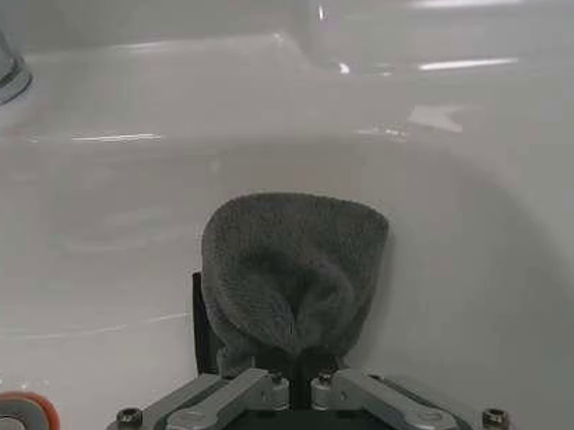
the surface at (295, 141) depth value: 26.5 cm
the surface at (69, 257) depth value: 29.3 cm
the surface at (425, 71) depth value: 28.1 cm
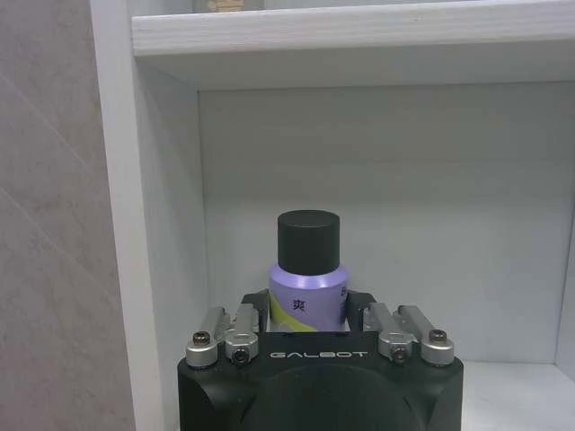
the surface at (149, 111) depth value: 17.6 cm
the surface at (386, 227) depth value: 25.9 cm
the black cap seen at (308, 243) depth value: 18.7 cm
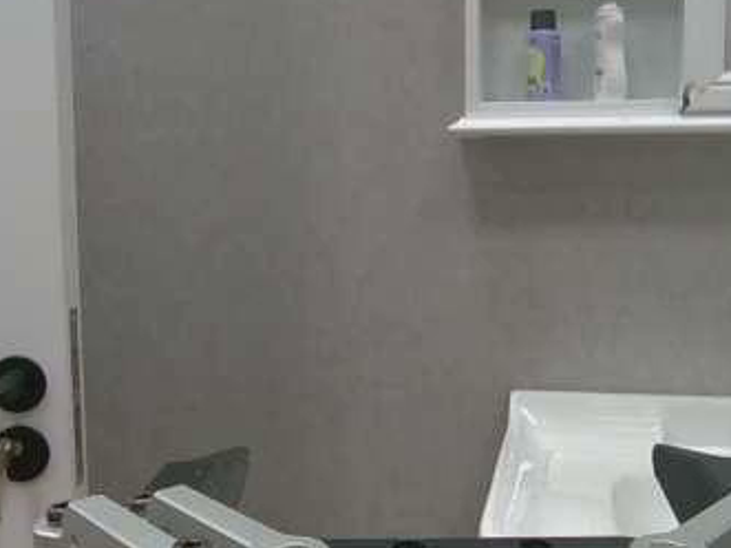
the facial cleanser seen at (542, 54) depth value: 111.9 cm
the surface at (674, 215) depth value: 118.3 cm
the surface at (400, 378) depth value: 130.5 cm
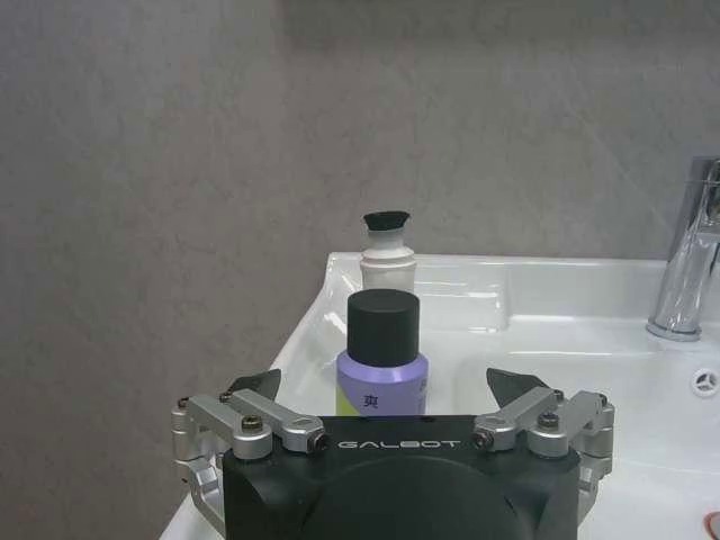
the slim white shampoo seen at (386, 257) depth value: 29.5 cm
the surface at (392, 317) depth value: 19.7 cm
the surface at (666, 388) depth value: 44.0 cm
